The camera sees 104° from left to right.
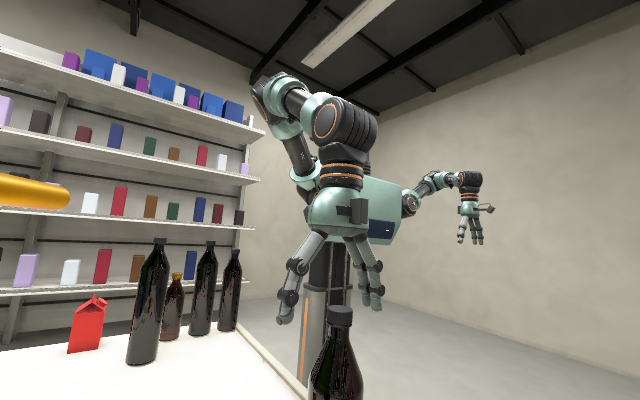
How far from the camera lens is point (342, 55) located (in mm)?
3983

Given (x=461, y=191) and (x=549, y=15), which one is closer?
(x=461, y=191)

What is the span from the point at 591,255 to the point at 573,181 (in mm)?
866

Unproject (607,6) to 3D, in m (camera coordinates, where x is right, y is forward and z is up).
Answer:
(3.298, 2.881, 2.220)

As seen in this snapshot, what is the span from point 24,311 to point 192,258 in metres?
1.485

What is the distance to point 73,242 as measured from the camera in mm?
2589

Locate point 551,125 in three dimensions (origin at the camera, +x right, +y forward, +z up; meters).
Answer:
(2.992, 3.246, 0.963)

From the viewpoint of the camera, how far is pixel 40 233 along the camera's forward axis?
247.5 cm

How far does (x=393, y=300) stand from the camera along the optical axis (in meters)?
4.750

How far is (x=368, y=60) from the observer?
4.052m

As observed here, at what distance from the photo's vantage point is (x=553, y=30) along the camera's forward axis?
10.653 ft

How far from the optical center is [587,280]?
110.52 inches

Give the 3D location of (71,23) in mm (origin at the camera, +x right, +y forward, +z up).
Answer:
(-3084, 3116, 2190)

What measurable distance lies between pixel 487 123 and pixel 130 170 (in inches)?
194.87

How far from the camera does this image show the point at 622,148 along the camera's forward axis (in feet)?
8.978

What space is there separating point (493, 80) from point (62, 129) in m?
5.620

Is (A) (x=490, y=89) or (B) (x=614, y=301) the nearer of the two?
(B) (x=614, y=301)

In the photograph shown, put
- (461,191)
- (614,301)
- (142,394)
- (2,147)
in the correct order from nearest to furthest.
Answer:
(142,394) → (461,191) → (2,147) → (614,301)

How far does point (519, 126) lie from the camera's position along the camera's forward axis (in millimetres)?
3524

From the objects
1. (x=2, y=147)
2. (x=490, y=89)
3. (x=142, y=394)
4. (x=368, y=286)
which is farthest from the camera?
(x=490, y=89)

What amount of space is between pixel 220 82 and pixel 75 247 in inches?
119.34

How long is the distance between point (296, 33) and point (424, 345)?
410.8 centimetres

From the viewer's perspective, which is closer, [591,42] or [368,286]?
[368,286]
